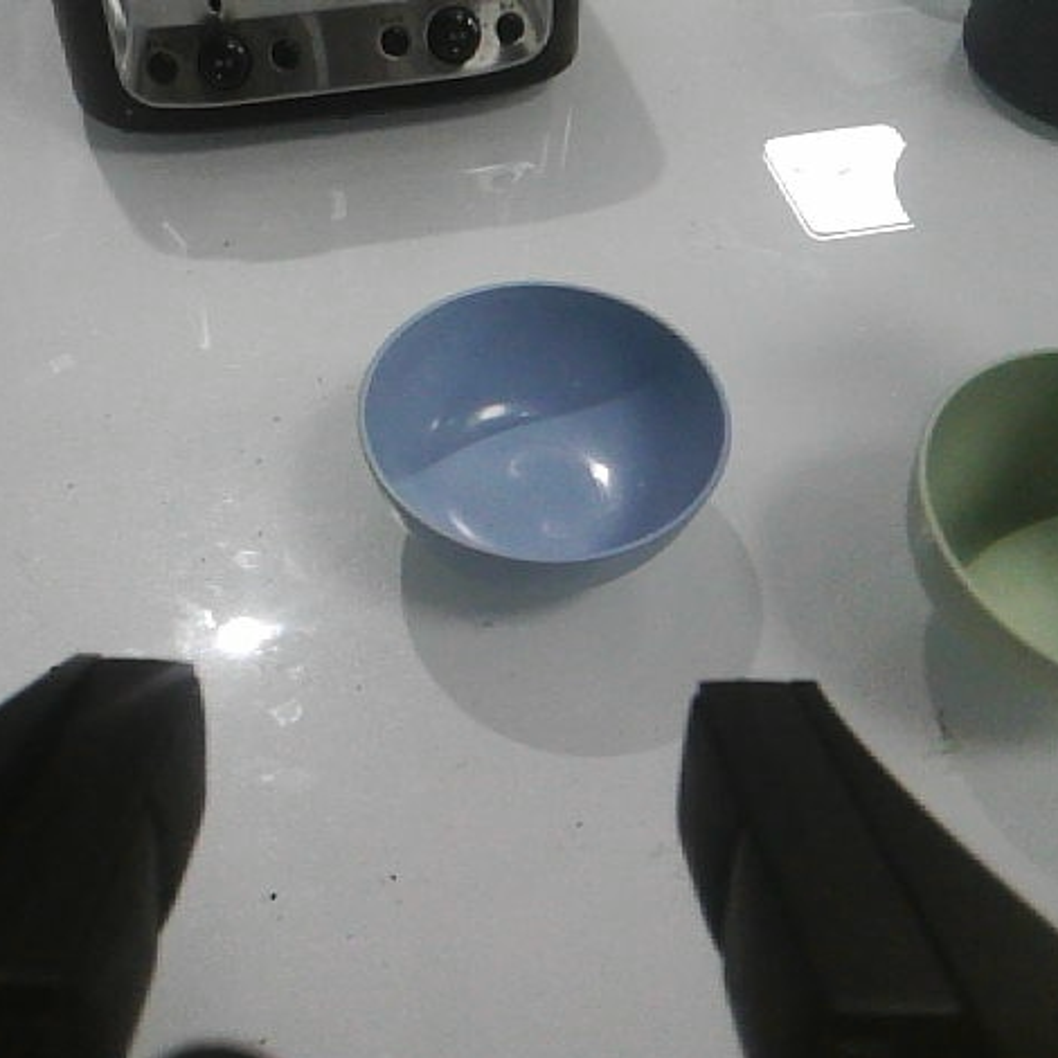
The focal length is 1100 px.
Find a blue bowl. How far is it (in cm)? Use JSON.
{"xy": [545, 426], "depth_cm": 45.8}
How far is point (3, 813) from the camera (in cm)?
8.6
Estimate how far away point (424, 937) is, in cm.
34.1
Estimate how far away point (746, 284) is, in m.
0.52
